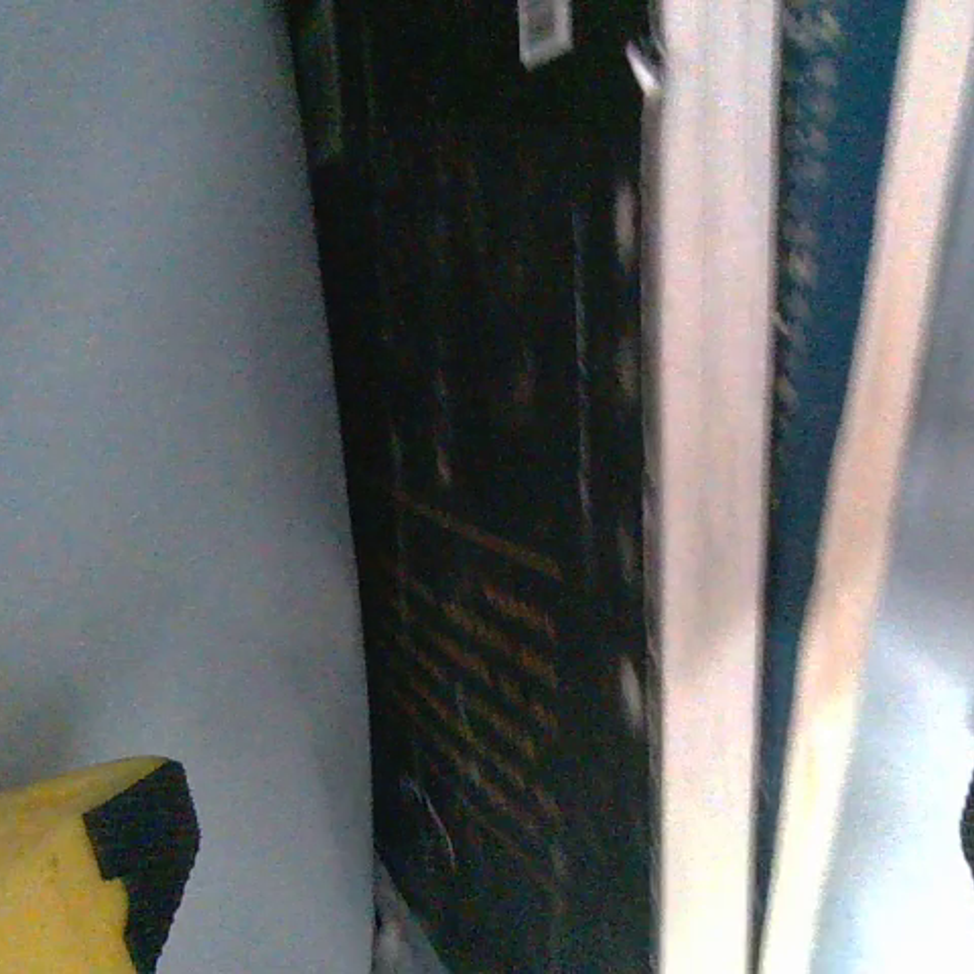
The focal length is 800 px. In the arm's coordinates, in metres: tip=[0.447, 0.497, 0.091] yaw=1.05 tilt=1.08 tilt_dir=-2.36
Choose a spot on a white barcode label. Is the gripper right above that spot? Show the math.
White barcode label: pixel (550, 45)
Going straight down, the gripper lands at: (595, 792)
Gap right in the image ~ -0.001 m
Gap up in the image ~ 0.081 m
Image right, in the arm's axes = (cos(yaw), sin(yaw)) = (cos(1.05), sin(1.05)) = (0.498, 0.867)
Image up, in the arm's axes = (-sin(yaw), cos(yaw)) = (-0.867, 0.498)
Move = gap right * image right + gap up * image up = -0.001 * (0.498, 0.867) + 0.081 * (-0.867, 0.498) = (-0.071, 0.039) m
New position = tip + move = (0.447, 0.497) + (-0.071, 0.039) = (0.376, 0.536) m
Distance to move = sqrt((-0.071)**2 + 0.039**2) = 0.081 m
Lined up (within 0.02 m)? 0.081 >= 0.02, so no
